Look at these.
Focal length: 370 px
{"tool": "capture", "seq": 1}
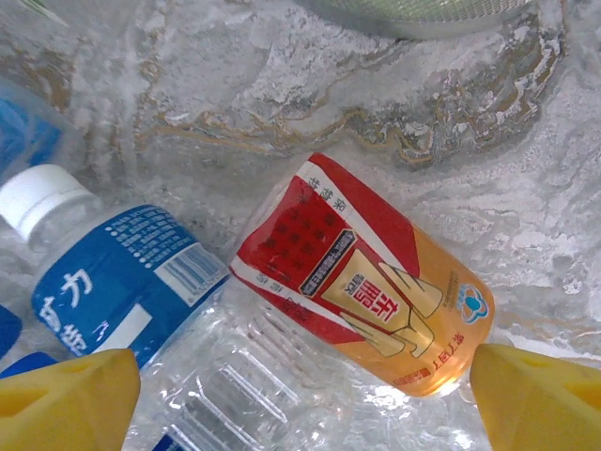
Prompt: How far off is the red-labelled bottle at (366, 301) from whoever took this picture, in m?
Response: 0.127 meters

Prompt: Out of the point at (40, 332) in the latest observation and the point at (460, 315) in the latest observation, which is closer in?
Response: The point at (460, 315) in the latest observation

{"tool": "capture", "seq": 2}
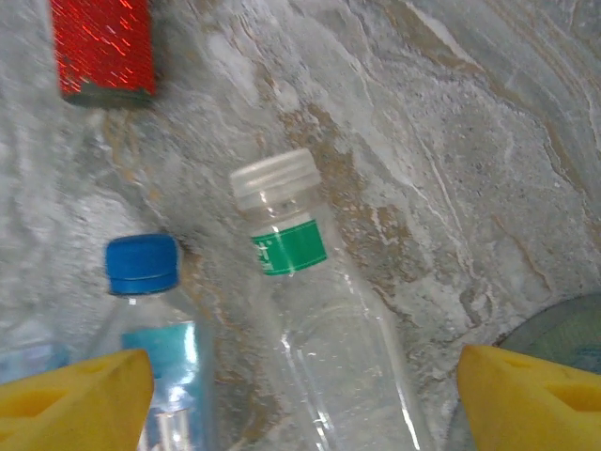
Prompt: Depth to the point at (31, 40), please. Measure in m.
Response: 0.176 meters

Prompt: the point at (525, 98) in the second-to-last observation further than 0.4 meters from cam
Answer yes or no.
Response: No

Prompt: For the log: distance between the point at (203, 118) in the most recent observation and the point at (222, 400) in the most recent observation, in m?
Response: 0.157 meters

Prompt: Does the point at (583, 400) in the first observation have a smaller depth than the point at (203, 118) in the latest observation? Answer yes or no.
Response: Yes

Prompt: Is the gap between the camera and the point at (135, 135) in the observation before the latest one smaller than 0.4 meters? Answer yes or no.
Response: Yes

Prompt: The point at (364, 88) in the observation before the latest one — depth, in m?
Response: 0.184 meters

